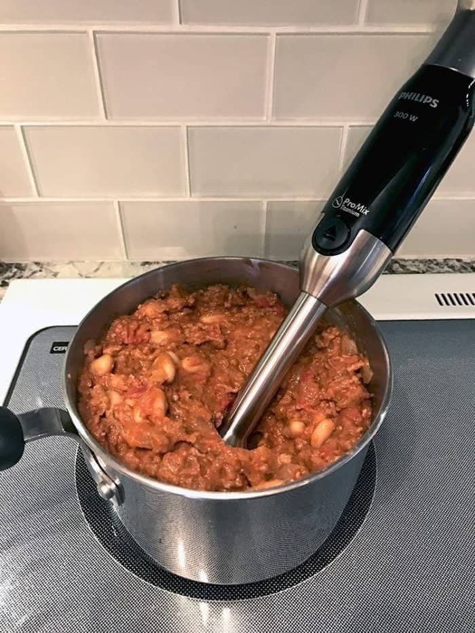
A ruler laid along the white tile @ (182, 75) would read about 130 millimeters.
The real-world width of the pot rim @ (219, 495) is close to 198 millimeters.
